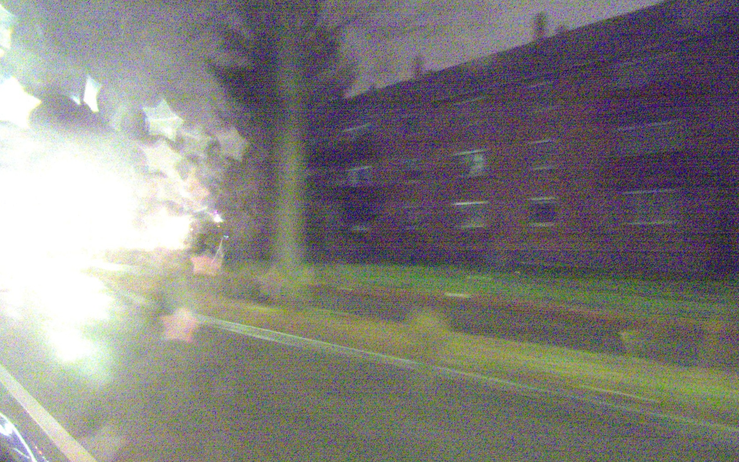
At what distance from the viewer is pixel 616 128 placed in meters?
18.9

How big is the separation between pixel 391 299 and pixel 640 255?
13.8 meters

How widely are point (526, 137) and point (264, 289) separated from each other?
15502 millimetres

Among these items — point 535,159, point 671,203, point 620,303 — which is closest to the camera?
point 620,303

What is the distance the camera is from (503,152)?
22.0 m

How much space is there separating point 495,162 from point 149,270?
1889 centimetres

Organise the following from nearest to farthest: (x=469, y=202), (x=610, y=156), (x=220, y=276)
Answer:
(x=220, y=276) → (x=610, y=156) → (x=469, y=202)

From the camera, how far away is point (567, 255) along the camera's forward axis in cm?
2016

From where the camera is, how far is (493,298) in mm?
8946

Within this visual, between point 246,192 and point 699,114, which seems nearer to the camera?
point 699,114

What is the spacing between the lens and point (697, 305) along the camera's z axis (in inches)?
289

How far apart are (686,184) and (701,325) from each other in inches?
535

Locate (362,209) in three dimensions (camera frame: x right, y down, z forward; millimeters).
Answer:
(-371, -1052, 21443)

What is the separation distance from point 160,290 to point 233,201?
1024 cm

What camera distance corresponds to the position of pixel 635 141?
730 inches

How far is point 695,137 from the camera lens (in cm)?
1717

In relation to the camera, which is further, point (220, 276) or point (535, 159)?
point (535, 159)

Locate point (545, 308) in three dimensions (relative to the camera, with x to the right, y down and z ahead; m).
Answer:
(3.35, 1.43, 8.14)

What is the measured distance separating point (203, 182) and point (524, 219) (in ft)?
60.0

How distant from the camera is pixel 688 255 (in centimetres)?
1731

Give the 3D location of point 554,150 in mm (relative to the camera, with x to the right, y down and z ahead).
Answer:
(8905, -3769, 20588)

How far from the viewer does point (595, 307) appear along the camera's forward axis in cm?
778

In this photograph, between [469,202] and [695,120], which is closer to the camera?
[695,120]
